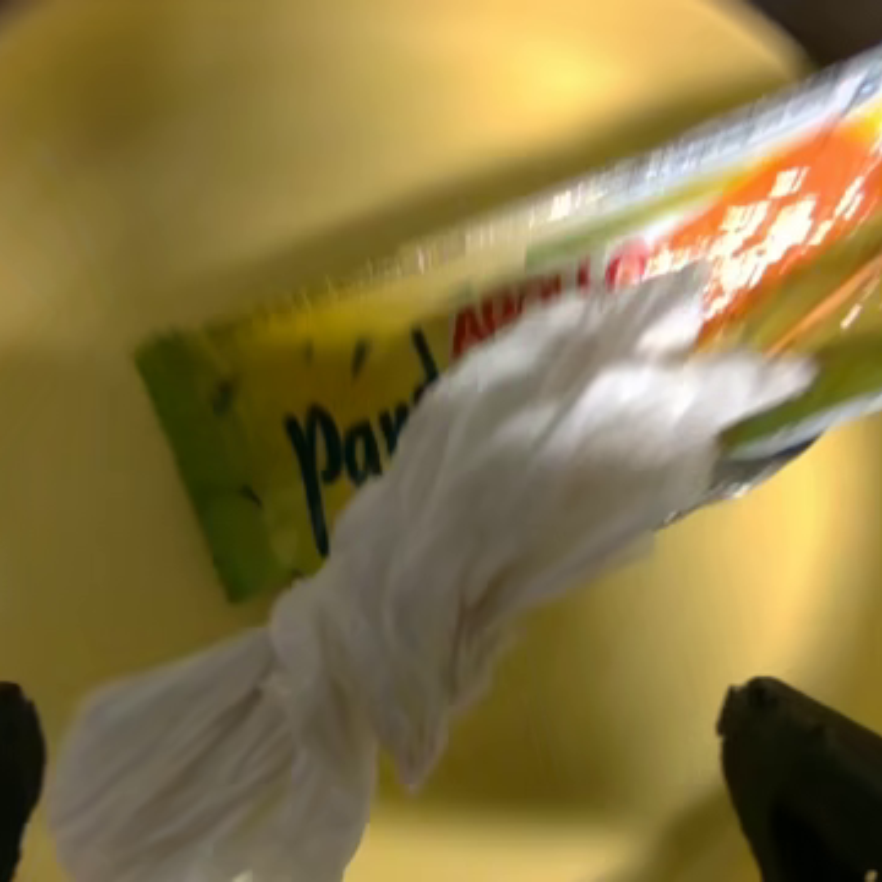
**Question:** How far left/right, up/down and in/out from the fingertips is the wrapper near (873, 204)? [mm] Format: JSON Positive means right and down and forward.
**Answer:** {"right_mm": 69, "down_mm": -54, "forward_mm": 41}

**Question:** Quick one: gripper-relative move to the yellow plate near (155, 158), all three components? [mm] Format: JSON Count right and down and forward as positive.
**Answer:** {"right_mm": -40, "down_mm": -55, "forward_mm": 83}

